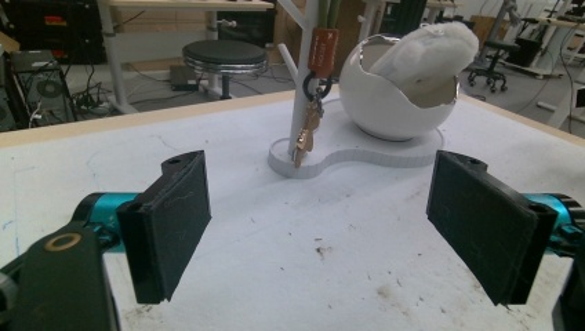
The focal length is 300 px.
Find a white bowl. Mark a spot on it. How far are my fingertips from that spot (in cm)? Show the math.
Where the fingertips would meet: at (318, 185), depth ≈ 11.4 cm
White bowl: at (395, 117), depth ≈ 31.8 cm
Ahead = object depth - fingertip depth = 31.8 - 11.4 = 20.4 cm
Right of the fingertips ≈ 9.9 cm
Down from the fingertips ≈ -5.8 cm
Distance = √(ahead² + right² + down²) = √(20.4² + 9.9² + (-5.8)²) = 23.4 cm
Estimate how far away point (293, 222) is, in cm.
24.5
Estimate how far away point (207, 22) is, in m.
1.760
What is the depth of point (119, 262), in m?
0.195
